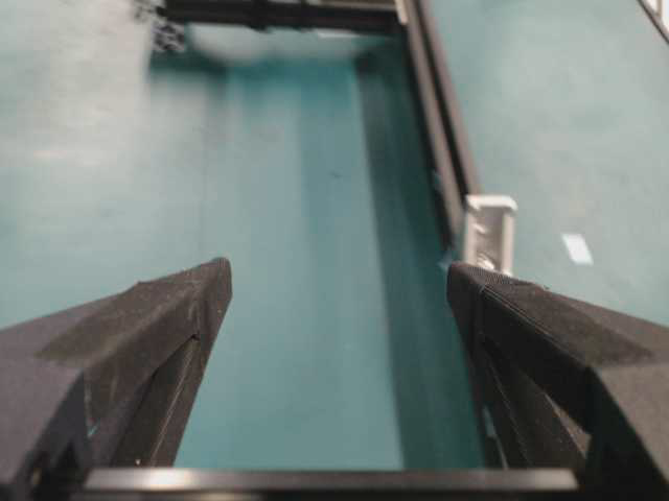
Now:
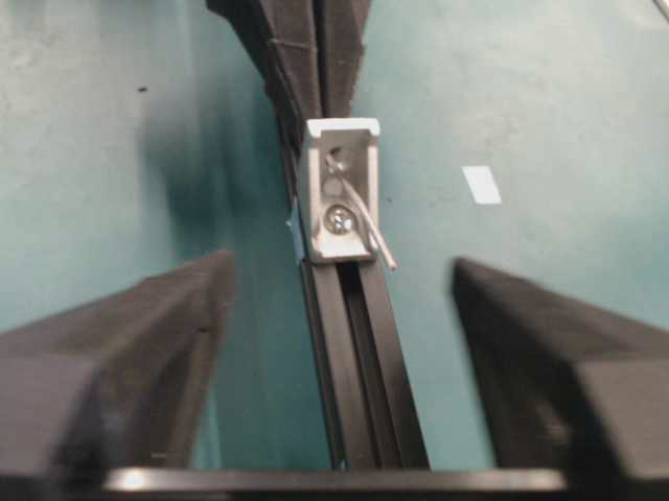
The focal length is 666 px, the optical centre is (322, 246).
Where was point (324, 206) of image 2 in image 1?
[473, 253]
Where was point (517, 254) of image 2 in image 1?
[603, 299]
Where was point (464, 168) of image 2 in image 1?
[564, 236]
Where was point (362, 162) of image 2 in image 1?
[498, 226]
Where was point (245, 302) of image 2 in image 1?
[410, 318]
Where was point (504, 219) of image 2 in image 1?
[594, 274]
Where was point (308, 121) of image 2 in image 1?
[467, 196]
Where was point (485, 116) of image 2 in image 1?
[580, 199]
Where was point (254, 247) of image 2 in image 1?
[415, 283]
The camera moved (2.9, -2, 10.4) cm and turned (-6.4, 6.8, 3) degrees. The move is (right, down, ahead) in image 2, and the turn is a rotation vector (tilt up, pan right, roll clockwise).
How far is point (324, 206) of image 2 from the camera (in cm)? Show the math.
In image 1: (473, 253)
Lens distortion: small
Without the rotation = (473, 253) rotated by (6.4, -6.8, -3) degrees = (390, 173)
Shift in x = 390 - 324 = 66 px
Pixels from centre = 390 - 322 = 68 px
Depth = (focal length × move right - pixels from centre × move ahead) / shift = (666 × 2.9 - 68 × 10.4) / 66 = (1931.4 - 707.2) / 66 = 1224.2 / 66 = 18.5 cm
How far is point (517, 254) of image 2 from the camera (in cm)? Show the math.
In image 1: (603, 299)
Lens distortion: small
Without the rotation = (603, 299) rotated by (6.4, -6.8, -3) degrees = (514, 212)
Shift in y = 212 - 254 = -42 px
Pixels from centre = 212 - 246 = -34 px
Depth = (focal length × move down - pixels from centre × move ahead) / shift = (666 × (-2) - (-34) × 10.4) / (-42) = (-1332 - (-353.6)) / (-42) = -978.4 / (-42) = 23.3 cm
